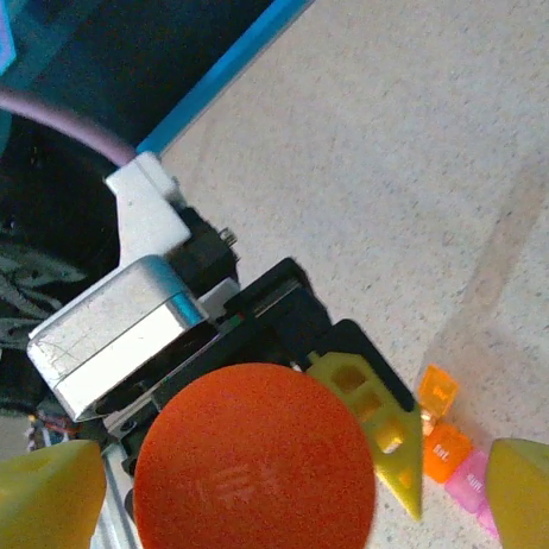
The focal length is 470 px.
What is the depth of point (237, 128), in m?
0.63
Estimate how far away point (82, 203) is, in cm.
19.3
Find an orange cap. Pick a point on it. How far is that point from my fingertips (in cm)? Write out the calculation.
Where the fingertips would meet: pixel (293, 462), depth ≈ 9.3 cm
Orange cap: pixel (254, 475), depth ≈ 8.7 cm
Ahead = object depth - fingertip depth = 8.7 - 9.3 = -0.6 cm
Right of the fingertips ≈ -0.7 cm
Down from the fingertips ≈ 0.0 cm
Straight-line distance = √(ahead² + right² + down²) = √((-0.6)² + (-0.7)² + 0.0²) = 0.9 cm
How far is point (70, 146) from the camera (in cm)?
18.5
